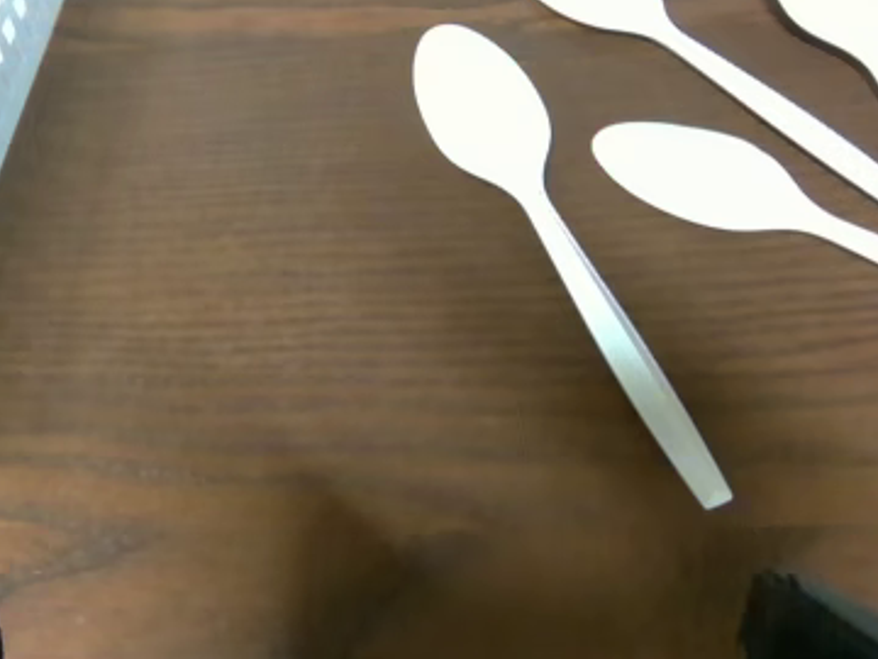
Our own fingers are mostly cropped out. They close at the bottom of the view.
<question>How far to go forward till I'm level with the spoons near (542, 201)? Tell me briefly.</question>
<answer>The spoons near (542, 201) are 16.4 centimeters ahead.</answer>
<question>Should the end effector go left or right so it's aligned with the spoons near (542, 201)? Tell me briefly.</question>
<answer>It's right for the spoons near (542, 201).</answer>
